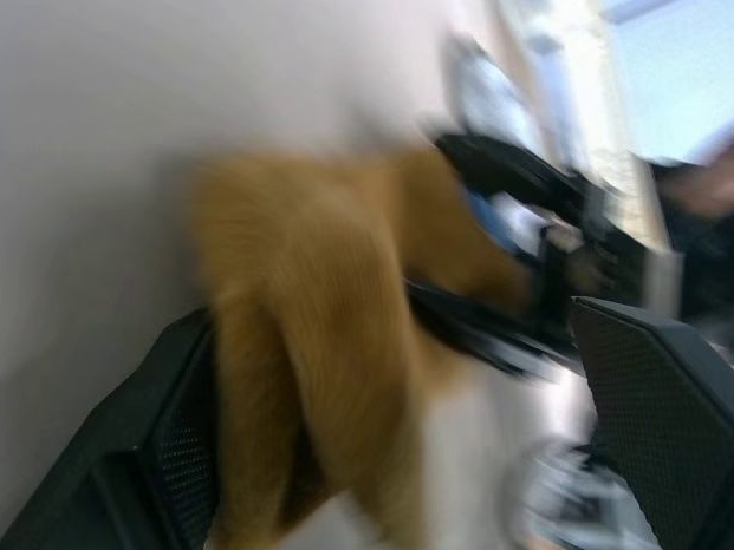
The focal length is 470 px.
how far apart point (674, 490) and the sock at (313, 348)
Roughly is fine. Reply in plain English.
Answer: Roughly 0.06 m.
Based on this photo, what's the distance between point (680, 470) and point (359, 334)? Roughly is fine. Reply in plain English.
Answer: The distance is about 0.05 m.
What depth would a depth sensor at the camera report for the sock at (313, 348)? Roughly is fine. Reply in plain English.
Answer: Estimated at 0.08 m.
